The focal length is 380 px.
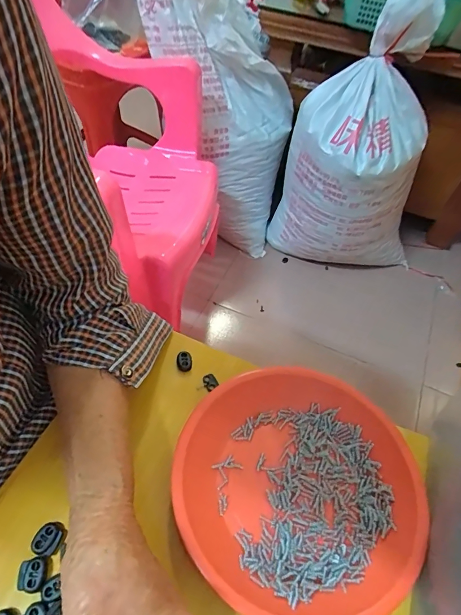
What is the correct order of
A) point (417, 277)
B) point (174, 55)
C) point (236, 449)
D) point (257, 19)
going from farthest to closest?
1. point (417, 277)
2. point (257, 19)
3. point (174, 55)
4. point (236, 449)

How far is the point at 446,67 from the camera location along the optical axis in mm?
842

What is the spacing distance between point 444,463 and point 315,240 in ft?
2.58

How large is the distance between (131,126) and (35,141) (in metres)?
1.20

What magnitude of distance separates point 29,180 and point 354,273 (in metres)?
1.06

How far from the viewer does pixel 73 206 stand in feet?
0.85

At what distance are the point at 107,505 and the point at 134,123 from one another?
1.23 m

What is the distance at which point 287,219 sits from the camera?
41.54 inches

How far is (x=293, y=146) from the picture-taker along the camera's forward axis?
0.90m

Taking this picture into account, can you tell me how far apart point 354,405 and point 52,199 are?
0.29 m

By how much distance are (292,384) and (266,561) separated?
14.5 cm

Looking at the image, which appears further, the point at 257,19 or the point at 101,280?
the point at 257,19

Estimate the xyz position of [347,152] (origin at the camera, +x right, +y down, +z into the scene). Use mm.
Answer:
(246, -327, 839)

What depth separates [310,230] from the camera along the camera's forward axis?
102.2 centimetres

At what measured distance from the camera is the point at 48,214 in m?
0.24

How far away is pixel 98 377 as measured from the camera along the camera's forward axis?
0.30 m

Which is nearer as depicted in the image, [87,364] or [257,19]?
[87,364]

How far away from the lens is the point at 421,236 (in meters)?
1.24

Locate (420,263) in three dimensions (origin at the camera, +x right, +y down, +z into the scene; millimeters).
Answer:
(635, -146, 1318)

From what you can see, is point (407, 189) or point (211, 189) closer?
point (211, 189)

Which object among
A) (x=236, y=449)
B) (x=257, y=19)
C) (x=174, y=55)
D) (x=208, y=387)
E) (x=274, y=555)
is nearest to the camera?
(x=274, y=555)

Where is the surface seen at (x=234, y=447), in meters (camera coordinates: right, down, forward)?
(0.003, 0.124, 0.330)

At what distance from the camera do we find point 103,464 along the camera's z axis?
25.3 cm
